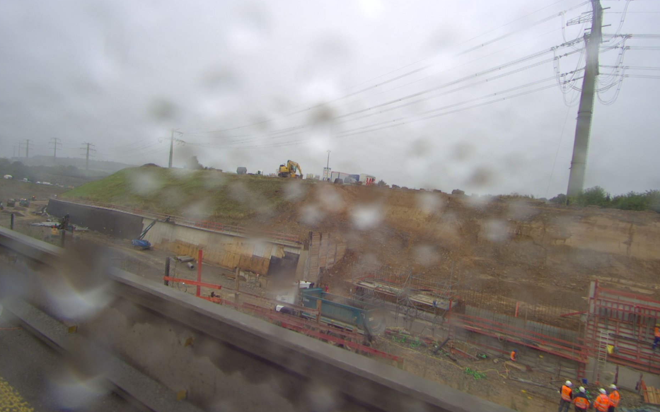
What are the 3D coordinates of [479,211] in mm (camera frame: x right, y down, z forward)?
(24147, 892, 56510)

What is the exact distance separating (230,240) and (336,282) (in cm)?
1818

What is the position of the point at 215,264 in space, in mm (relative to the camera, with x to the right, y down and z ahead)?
(-17473, 8538, 52911)

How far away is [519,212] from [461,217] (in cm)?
925

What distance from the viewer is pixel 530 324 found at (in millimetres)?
31047

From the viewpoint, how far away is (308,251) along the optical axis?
150ft

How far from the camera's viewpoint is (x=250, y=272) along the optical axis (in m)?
47.7

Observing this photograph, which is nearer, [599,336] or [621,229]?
[599,336]

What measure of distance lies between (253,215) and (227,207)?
9.74 metres

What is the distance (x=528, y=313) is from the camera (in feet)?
102

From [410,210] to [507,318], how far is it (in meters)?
29.5

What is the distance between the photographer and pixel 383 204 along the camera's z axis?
62.9 m

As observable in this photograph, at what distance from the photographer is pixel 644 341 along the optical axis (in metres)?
24.9

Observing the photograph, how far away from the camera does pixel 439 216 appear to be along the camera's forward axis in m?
56.3

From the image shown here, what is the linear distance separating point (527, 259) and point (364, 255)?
22387 mm

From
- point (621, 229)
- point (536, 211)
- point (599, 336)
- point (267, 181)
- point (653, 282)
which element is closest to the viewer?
point (599, 336)

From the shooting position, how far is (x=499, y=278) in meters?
43.3

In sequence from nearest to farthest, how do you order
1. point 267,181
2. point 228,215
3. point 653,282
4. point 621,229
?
1. point 653,282
2. point 621,229
3. point 228,215
4. point 267,181

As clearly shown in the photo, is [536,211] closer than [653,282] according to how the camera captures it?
No

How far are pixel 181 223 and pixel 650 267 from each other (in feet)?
224

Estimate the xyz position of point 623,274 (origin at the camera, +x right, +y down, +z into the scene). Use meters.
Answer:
(35.25, 7.98, 41.79)

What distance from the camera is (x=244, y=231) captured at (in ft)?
168

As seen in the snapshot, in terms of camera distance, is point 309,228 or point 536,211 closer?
point 309,228
